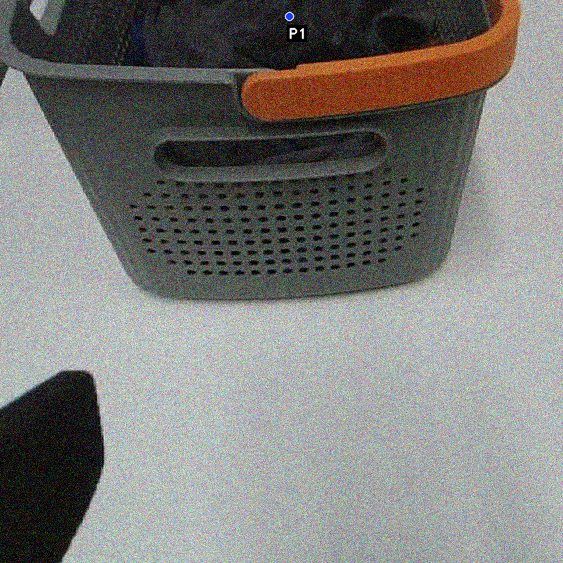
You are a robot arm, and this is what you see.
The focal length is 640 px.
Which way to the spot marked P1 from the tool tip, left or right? left
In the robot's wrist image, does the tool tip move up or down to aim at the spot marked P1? up
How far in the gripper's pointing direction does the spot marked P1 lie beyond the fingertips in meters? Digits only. 0.401
